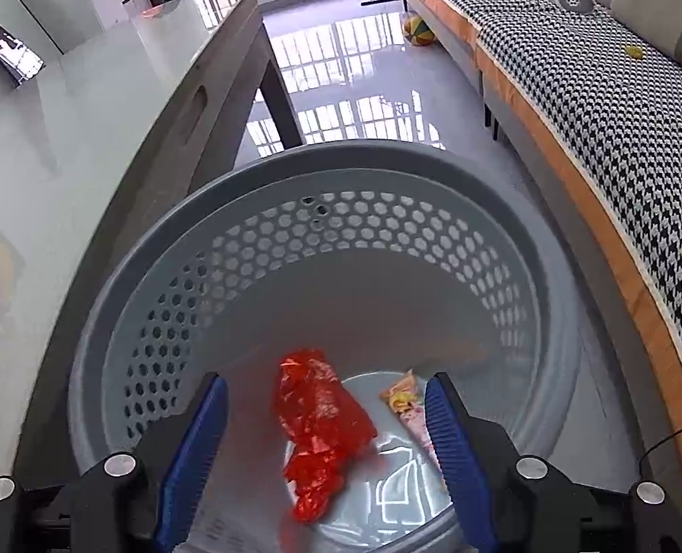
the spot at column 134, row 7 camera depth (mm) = 2204
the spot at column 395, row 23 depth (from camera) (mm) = 2298
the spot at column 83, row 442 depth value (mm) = 166
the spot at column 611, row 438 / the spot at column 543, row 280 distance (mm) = 722
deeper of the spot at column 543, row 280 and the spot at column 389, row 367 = spot at column 389, row 367
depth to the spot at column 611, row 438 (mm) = 651
